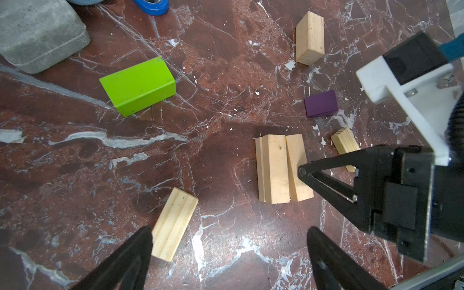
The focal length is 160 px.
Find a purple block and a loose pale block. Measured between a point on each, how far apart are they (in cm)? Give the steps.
Purple block: pixel (321, 103), depth ≈ 24.4 cm
Loose pale block: pixel (173, 223), depth ≈ 16.5 cm
Gap in the image plane ≈ 23.4 cm
Depth gap = 24.4 − 16.5 = 7.9 cm
Straight-line distance = √(gap in the image plane² + depth gap²) = √(23.4² + 7.9²) = 24.7 cm
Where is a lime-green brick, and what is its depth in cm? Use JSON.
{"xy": [138, 85], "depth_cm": 15.8}
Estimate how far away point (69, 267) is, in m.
0.147
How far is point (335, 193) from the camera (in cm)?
16.3
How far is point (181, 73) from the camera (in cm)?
20.2
